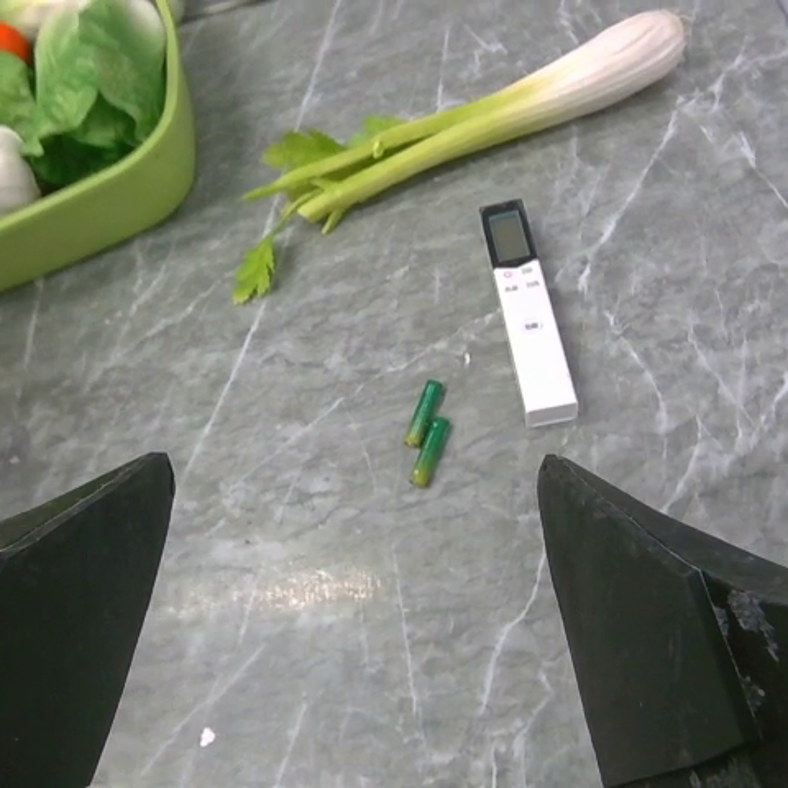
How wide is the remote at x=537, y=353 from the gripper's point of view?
2.8 centimetres
